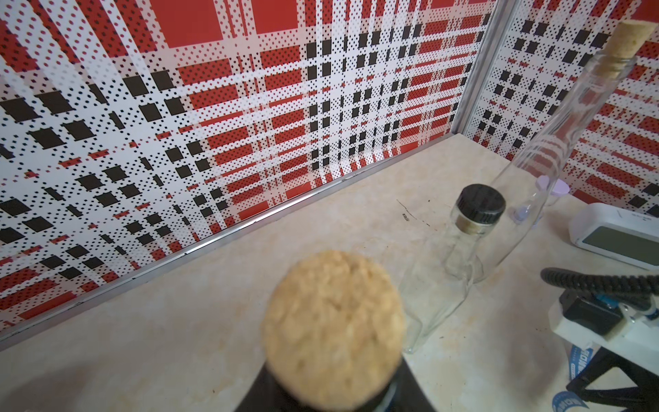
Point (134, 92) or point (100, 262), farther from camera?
point (100, 262)

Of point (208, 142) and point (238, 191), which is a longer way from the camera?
point (238, 191)

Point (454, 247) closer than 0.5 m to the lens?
yes

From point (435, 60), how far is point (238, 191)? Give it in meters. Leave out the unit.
0.545

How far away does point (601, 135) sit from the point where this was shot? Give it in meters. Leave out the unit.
0.505

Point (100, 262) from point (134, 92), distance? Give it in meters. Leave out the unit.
0.297

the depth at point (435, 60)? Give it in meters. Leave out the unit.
0.563

